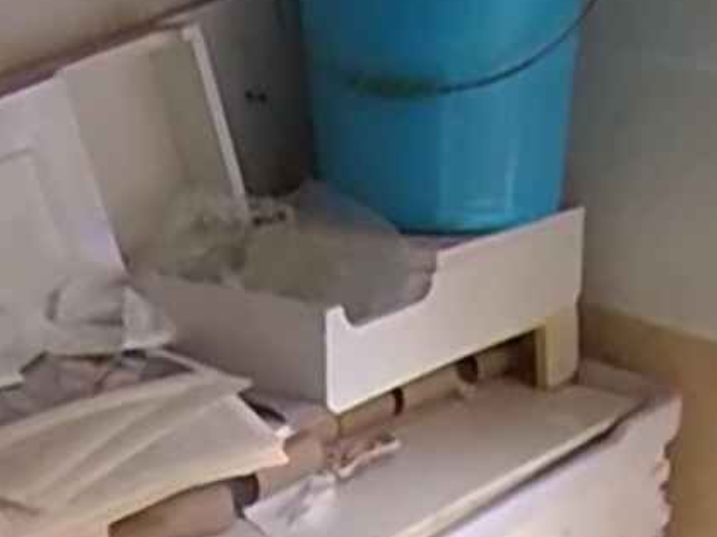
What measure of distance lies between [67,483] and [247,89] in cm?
57.5

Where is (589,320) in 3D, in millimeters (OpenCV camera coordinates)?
(281, 64, 1587)

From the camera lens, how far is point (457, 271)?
49.73 inches

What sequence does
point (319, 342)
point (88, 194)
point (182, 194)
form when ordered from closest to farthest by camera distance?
point (319, 342), point (88, 194), point (182, 194)

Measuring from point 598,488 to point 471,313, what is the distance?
26.0 cm

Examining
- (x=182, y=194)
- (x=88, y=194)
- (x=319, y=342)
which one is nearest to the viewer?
(x=319, y=342)

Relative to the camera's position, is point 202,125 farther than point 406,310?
Yes

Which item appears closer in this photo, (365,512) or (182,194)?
(365,512)

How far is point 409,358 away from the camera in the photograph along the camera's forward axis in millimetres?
1224

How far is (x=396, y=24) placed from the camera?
4.422 ft

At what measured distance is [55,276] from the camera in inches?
48.34

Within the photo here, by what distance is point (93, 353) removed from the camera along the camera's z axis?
1.17 metres

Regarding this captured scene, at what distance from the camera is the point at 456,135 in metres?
1.37

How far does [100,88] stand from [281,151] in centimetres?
21.0

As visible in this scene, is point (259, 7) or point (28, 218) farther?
point (259, 7)

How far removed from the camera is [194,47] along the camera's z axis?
134.9 cm

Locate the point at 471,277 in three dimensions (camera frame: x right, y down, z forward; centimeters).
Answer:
(11.1, 0.9, 127.8)

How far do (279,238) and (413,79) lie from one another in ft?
0.73

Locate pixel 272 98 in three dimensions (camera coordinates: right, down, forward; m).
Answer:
(-0.094, -0.188, 1.431)

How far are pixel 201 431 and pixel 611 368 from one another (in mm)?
636

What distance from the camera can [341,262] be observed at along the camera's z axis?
128.2 cm

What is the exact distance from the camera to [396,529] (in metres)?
1.14

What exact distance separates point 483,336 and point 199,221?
1.074 feet
